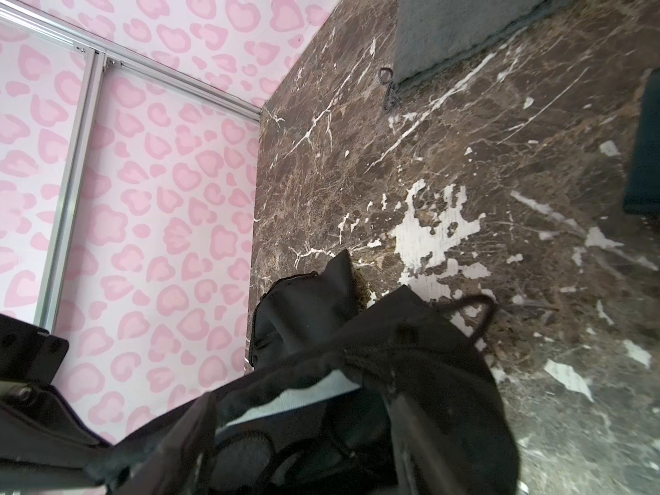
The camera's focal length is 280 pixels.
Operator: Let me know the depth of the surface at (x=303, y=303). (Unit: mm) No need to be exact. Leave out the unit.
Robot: 359
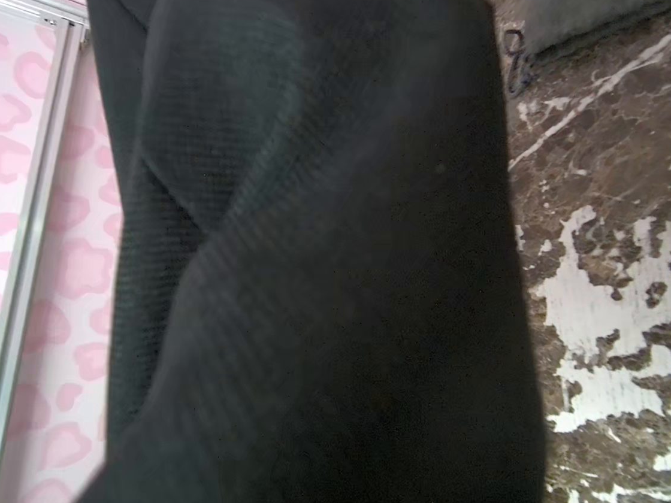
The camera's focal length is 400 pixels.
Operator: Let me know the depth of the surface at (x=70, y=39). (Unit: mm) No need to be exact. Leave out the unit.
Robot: 624
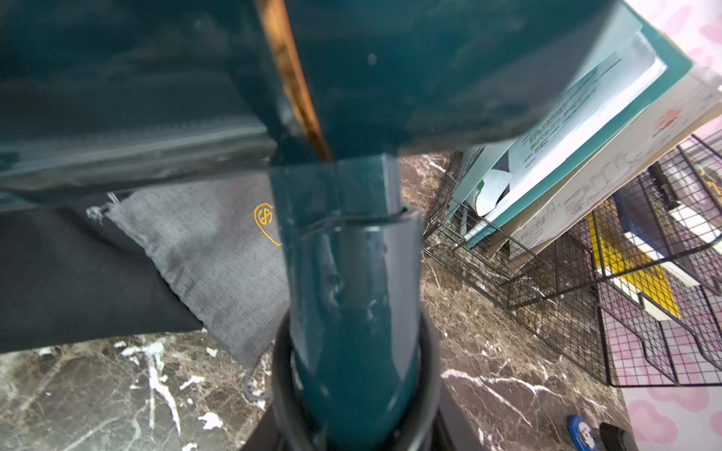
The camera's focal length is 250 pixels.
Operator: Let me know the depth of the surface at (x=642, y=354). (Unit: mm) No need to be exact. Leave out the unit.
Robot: 458
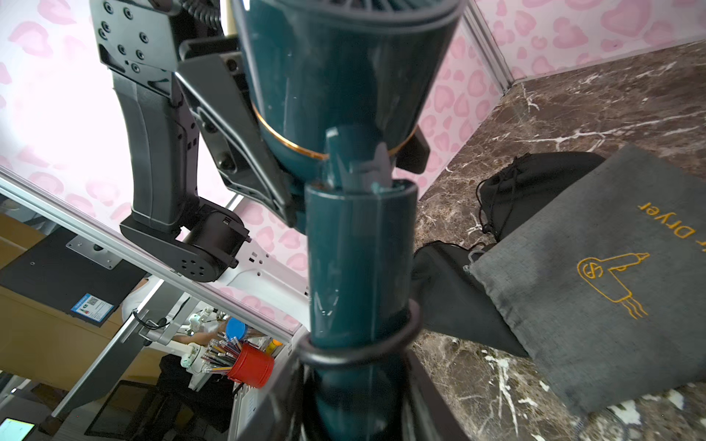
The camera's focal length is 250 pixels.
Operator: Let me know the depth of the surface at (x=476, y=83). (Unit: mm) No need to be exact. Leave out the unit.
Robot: 763
